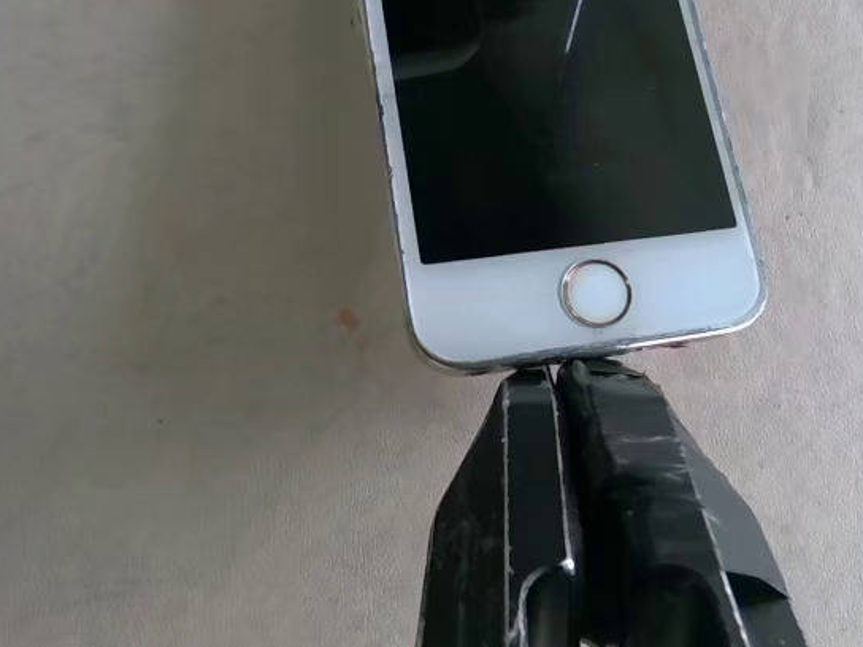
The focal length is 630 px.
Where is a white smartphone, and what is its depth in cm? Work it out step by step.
Pixel: (568, 189)
Edge pixels: (389, 164), (721, 117)
Apparent span = √((721 − 389)² + (164 − 117)²) = 335 px
True span ≈ 5.5 cm
Depth = focal length × true span ÷ apparent span = 630 × 5.5 ÷ 335 = 10.3 cm
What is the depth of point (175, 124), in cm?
10.9
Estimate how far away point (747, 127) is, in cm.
12.4
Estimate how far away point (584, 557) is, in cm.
6.7
